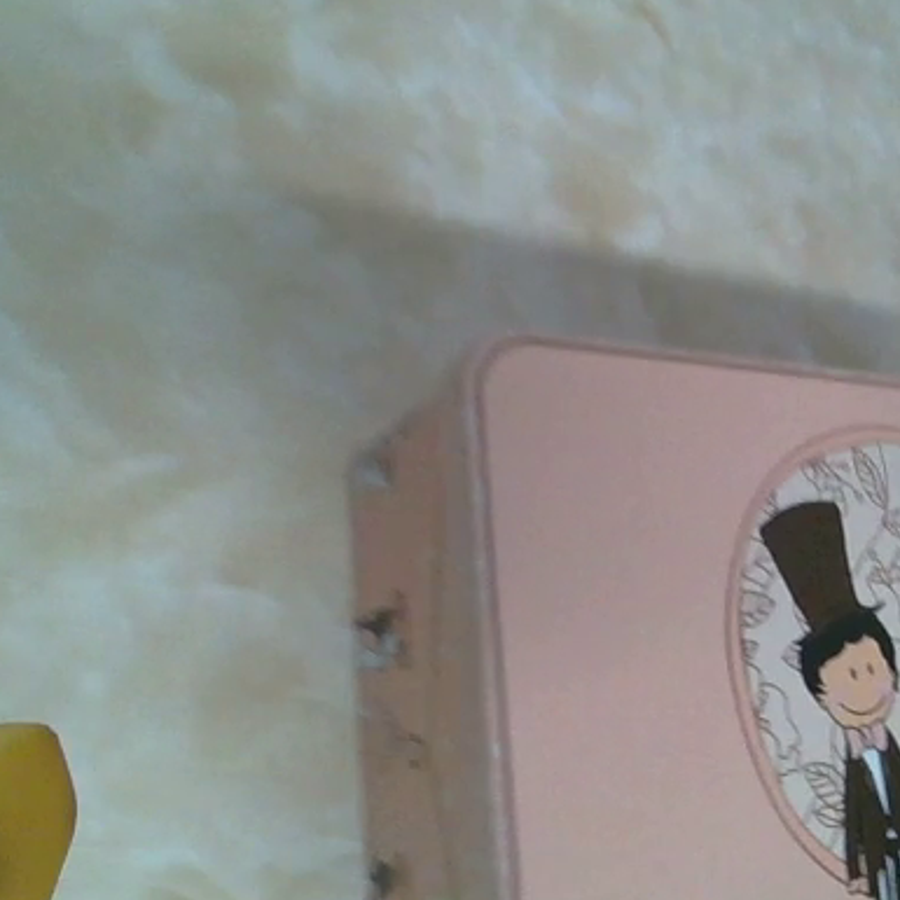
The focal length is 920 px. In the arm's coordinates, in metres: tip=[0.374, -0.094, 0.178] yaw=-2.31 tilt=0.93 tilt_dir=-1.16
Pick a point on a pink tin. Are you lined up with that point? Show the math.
Pink tin: at (714, 627)
Going straight down, the gripper lands at: (206, 780)
Error right in the picture ≈ 0.089 m
Error up in the picture ≈ 0.034 m
Picture right, in the arm's axes = (cos(yaw), sin(yaw)) = (cos(-2.31), sin(-2.31)) = (-0.674, -0.739)
Picture up, in the arm's axes = (-sin(yaw), cos(yaw)) = (0.739, -0.674)
Move = error right × picture right + error up × picture up = 0.089 × (-0.674, -0.739) + 0.034 × (0.739, -0.674) = (-0.035, -0.089) m
Target = tip + move = (0.374, -0.094) + (-0.035, -0.089) = (0.339, -0.183) m
Distance to move = √((-0.035)² + (-0.089)²) = 0.096 m
Lined up (within 0.02 m)? 0.096 ≥ 0.02, so no
